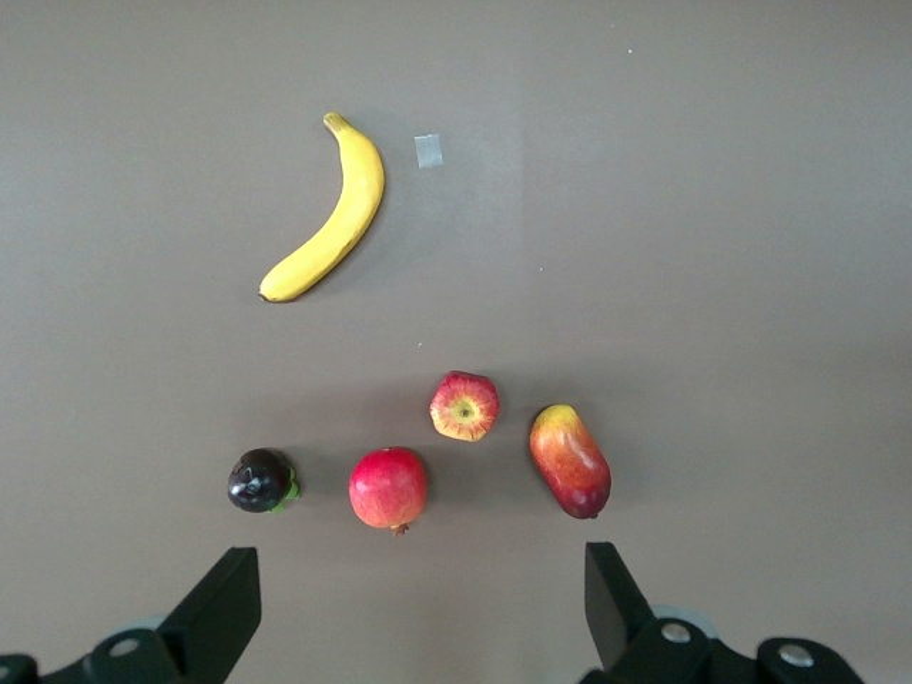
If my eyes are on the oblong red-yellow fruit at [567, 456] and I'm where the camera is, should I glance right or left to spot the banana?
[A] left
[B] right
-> A
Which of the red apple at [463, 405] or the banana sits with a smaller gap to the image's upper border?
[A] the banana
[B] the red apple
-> A
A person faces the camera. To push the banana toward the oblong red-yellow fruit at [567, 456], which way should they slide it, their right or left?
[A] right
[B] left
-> B
